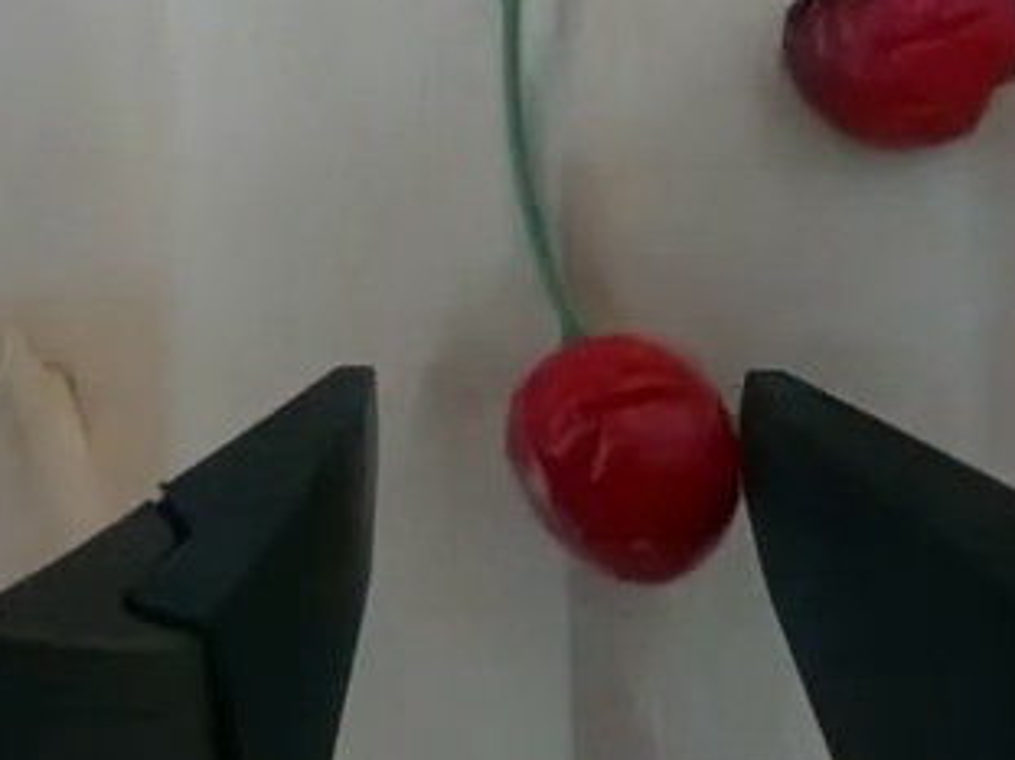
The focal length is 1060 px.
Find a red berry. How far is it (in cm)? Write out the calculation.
Position in the image: (621, 425)
Opposite edges: (538, 365), (716, 542)
Size in the image = sqrt((716 - 538)**2 + (542 - 365)**2) = 251 px
Physical size ~ 2.3 cm
Distance from the camera = focal length * physical size / size in the image = 1060 * 2.3 / 251 = 9.7 cm
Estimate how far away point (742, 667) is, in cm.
11.9
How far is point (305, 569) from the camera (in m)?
0.07
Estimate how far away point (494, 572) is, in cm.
11.8
